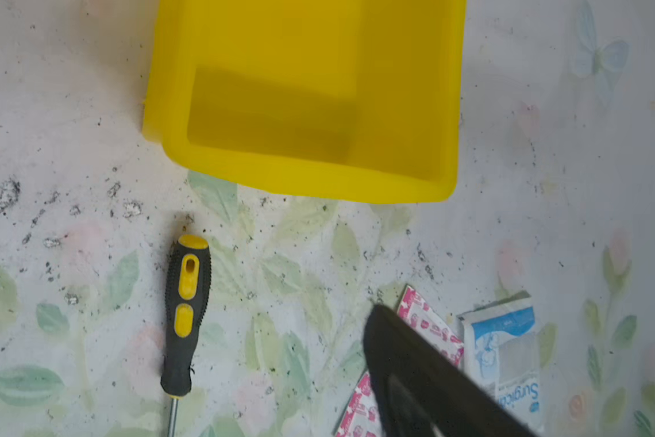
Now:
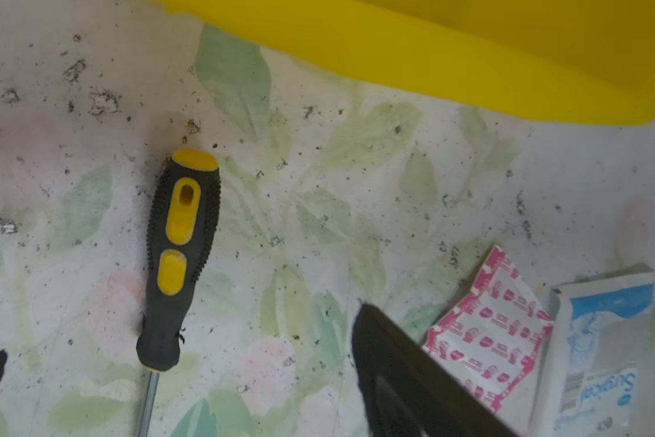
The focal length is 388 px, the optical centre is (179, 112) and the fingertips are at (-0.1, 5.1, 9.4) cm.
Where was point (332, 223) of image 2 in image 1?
[289, 279]
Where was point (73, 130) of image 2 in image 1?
[113, 228]
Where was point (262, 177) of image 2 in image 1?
[237, 249]
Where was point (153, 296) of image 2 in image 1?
[170, 342]
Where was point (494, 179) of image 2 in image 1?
[398, 237]
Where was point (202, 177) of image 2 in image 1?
[199, 253]
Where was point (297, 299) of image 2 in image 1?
[270, 339]
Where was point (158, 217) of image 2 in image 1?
[173, 282]
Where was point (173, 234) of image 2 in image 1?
[183, 292]
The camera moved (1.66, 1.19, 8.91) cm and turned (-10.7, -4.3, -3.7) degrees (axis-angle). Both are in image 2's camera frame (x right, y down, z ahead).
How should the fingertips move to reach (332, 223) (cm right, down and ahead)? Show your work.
Match in image 1: (289, 279)
Lens distortion: small
Without the rotation = (289, 279) rotated by (10.7, 4.3, 3.7) degrees = (305, 209)
Shift in x = 305 - 332 = -27 px
Pixels from centre = 305 - 179 = 126 px
Depth = (focal length * move right - pixels from centre * move ahead) / shift = (388 * 1.66 - 126 * 8.91) / (-27) = (644.08 - 1122.66) / (-27) = -478.58 / (-27) = 17.7 cm
Right of the camera: about 7.0 cm
Down from the camera: about 4.8 cm
From the fingertips = (right, down, depth) - fingertips = (7.0, 4.8, 17.7) - (-0.1, 5.1, 9.4) = (7.1, -0.3, 8.3) cm
Is that point where the fingertips would close? no
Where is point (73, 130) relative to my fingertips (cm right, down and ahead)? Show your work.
Match in image 1: (113, 228)
Lens distortion: small
Without the rotation = (113, 228) rotated by (10.7, 4.3, 3.7) degrees = (140, 148)
Shift in x = 140 - 73 = 67 px
Pixels from centre = 140 - 179 = -39 px
Depth = (focal length * move right - pixels from centre * move ahead) / shift = (388 * 1.66 - (-39) * 8.91) / 67 = (644.08 - (-347.49)) / 67 = 991.57 / 67 = 14.8 cm
Right of the camera = (x - centre x) * depth / focal length = (73 - 179) * 14.8 / 388 = -4.0 cm
Down from the camera = (y - centre y) * depth / focal length = (130 - 112) * 14.8 / 388 = 0.7 cm
From the fingertips = (right, down, depth) - fingertips = (-4.0, 0.7, 14.8) - (-0.1, 5.1, 9.4) = (-3.9, -4.4, 5.4) cm
Is that point where the fingertips would close? no
